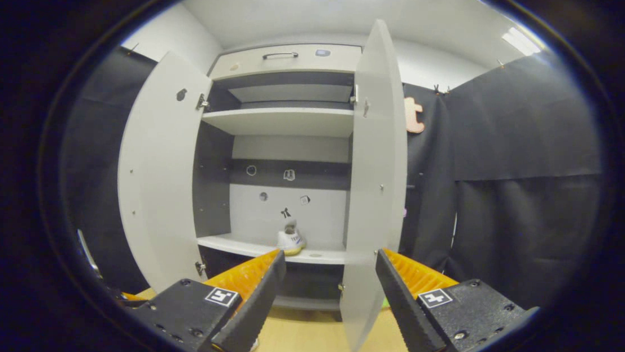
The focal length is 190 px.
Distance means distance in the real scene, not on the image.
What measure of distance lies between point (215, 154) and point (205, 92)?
0.261m

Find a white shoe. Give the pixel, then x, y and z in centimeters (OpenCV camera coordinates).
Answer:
(289, 240), at (-6.8, 20.8, 48.7)

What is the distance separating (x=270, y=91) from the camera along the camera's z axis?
0.603 metres

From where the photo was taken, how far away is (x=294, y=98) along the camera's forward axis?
67.9 cm

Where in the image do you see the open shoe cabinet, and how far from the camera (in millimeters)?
[284,121], 553 millimeters

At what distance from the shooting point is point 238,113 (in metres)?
0.475

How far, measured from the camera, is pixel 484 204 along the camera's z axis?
2.034ft

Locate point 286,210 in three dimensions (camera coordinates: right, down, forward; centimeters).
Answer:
(-10.8, 16.0, 72.8)

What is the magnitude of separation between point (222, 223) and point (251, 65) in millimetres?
672

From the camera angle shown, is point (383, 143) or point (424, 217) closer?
point (383, 143)

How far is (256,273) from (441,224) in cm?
115.3

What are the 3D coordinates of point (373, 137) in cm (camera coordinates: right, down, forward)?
(9.3, -6.8, 26.2)

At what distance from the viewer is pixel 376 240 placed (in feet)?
0.697

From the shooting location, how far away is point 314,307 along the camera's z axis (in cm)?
42.3

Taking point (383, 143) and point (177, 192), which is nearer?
point (383, 143)

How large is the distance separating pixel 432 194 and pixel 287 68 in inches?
40.32

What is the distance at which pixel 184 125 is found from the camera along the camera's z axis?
401 mm

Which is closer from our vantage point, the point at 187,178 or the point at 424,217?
the point at 187,178

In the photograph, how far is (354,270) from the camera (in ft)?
1.054
